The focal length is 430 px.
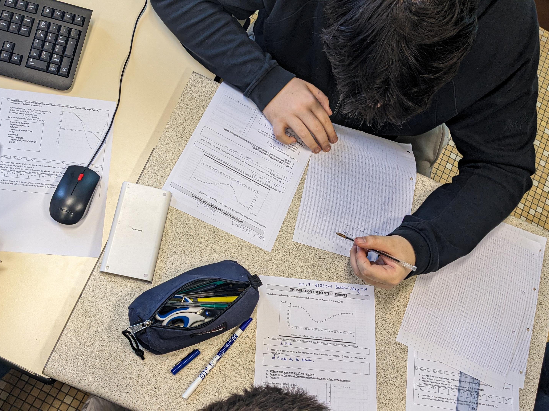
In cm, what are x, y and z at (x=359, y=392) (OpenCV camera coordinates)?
(14, 32, 75)

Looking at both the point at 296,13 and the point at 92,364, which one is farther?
the point at 296,13

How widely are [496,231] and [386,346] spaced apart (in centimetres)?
32

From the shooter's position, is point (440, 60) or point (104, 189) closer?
point (440, 60)

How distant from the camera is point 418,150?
1031mm

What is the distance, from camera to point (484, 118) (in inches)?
34.6

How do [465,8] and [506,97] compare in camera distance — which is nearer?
[465,8]

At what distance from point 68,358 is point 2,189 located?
0.33 meters

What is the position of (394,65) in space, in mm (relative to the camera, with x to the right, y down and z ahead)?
(153, -179, 567)

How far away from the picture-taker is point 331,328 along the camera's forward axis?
2.50ft

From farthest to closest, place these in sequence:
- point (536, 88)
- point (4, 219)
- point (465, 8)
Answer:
1. point (536, 88)
2. point (4, 219)
3. point (465, 8)

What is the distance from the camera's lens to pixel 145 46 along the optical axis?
0.89 m

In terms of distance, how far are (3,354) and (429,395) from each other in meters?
0.73

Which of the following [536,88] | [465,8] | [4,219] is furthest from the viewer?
[536,88]

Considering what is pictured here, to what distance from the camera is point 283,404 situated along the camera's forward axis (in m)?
0.59

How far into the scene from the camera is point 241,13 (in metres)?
0.91

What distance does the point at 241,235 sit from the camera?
776mm

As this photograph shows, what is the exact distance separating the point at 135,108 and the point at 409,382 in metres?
0.72

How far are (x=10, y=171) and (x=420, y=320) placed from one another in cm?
80

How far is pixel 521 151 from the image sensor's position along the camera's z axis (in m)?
0.90

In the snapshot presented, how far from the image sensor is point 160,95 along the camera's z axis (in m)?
0.86

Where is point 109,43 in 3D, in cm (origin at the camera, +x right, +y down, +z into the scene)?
(-34, -34, 87)

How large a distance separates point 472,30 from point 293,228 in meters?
0.41
